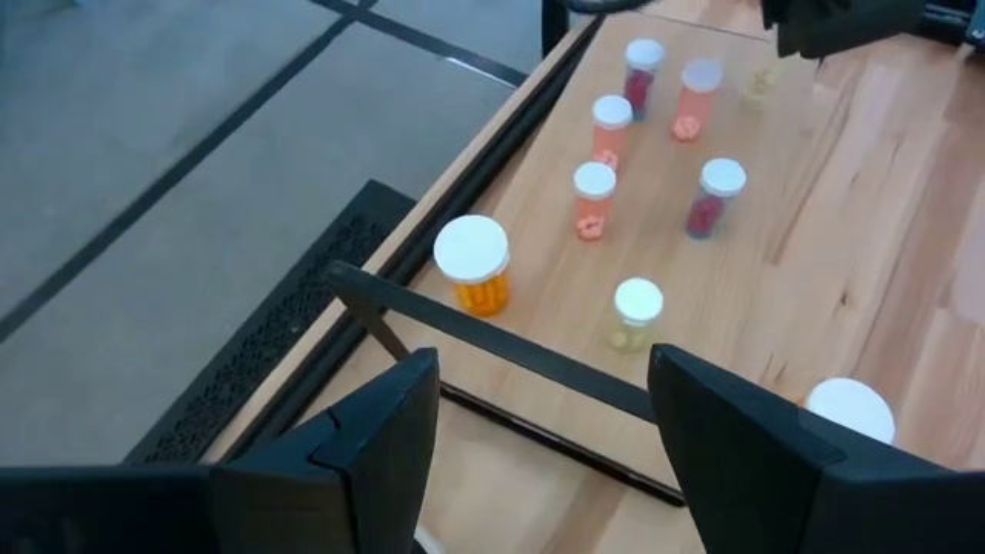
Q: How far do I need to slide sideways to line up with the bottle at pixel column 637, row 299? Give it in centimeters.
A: Right by 6.9 cm
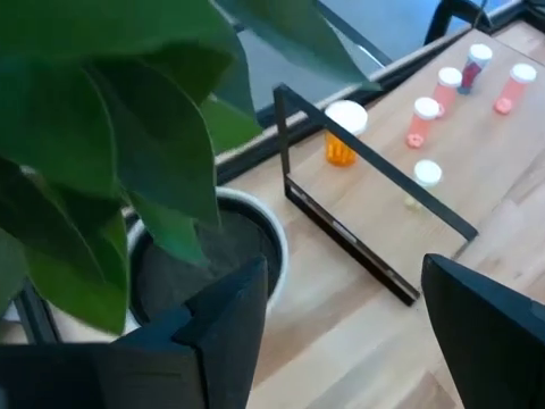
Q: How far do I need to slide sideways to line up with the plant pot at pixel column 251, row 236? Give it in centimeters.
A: Left by 6.2 cm
